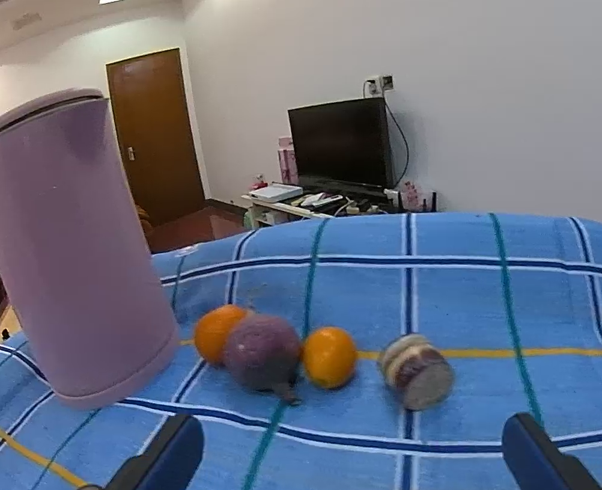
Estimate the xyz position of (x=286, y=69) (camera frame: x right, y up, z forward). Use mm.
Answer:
(-134, 1218, 2341)

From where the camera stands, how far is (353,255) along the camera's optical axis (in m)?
0.30

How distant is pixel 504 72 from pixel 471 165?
1.426 feet

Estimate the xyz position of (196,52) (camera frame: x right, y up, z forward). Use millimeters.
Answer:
(-1232, 2216, 3670)

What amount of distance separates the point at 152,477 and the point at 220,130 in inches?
151.65

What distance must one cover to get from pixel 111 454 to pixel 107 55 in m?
4.60

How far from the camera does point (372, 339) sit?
0.838 ft

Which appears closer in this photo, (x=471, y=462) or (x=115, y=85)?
(x=471, y=462)

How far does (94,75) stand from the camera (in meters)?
3.43

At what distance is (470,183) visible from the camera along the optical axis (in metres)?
1.44

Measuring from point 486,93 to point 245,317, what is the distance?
1.42m

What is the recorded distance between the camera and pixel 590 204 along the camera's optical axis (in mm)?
994

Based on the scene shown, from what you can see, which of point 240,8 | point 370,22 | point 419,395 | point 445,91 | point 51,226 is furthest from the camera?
point 240,8

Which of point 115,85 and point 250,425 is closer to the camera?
point 250,425

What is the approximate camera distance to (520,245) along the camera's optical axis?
266 mm

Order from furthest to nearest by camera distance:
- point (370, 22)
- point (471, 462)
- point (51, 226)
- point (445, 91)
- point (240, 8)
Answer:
point (240, 8) → point (370, 22) → point (445, 91) → point (51, 226) → point (471, 462)

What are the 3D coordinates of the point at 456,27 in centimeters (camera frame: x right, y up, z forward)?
(58.8, 93.8, 124.2)

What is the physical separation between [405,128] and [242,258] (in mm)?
1532

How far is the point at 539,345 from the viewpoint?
0.692 feet

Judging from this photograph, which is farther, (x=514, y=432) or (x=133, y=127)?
(x=133, y=127)

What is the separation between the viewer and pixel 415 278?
0.28m

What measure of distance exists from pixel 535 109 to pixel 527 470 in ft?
4.60

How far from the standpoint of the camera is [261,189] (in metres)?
2.44
